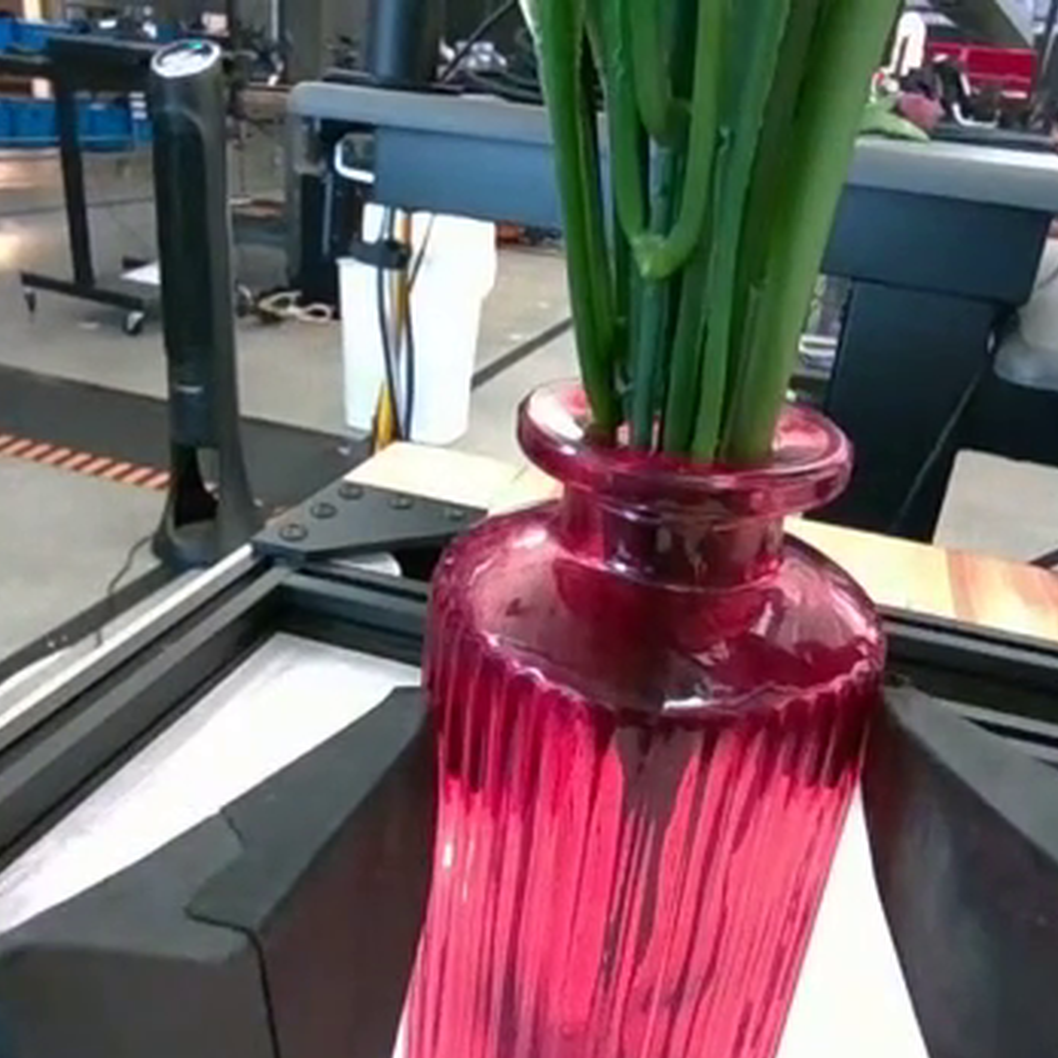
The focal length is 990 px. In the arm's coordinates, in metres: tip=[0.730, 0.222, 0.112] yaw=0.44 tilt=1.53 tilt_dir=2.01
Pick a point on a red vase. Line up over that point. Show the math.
Red vase: pixel (650, 775)
Going straight down, the gripper lands at: (642, 730)
Gap right in the image ≈ -0.001 m
Gap up in the image ≈ -0.014 m
Image right, in the arm's axes = (cos(yaw), sin(yaw)) = (cos(0.44), sin(0.44)) = (0.905, 0.426)
Image up, in the arm's axes = (-sin(yaw), cos(yaw)) = (-0.426, 0.905)
Move = gap right · image right + gap up · image up = -0.001 · (0.905, 0.426) + (-0.014) · (-0.426, 0.905) = (0.005, -0.013) m
New position = tip + move = (0.730, 0.222) + (0.005, -0.013) = (0.735, 0.209) m
Distance to move = √(0.005² + (-0.013)²) = 0.014 m
Lined up to begin with (within 0.02 m)? 0.014 < 0.02, so yes
